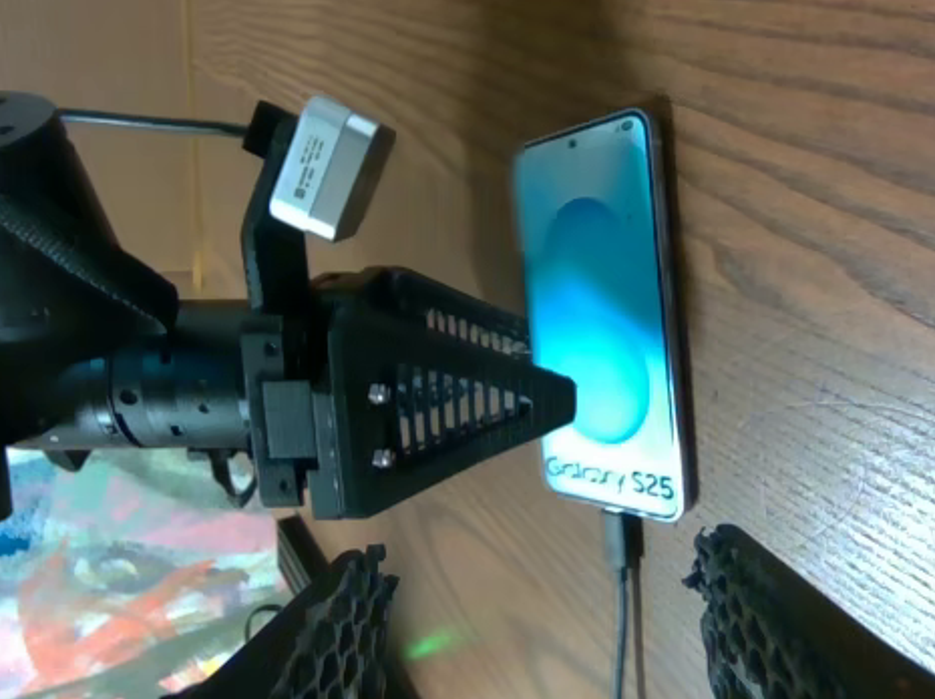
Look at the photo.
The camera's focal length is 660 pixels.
The true length of the phone, not its pixel size, is six inches.
In camera coordinates, the phone has a depth of nine inches.
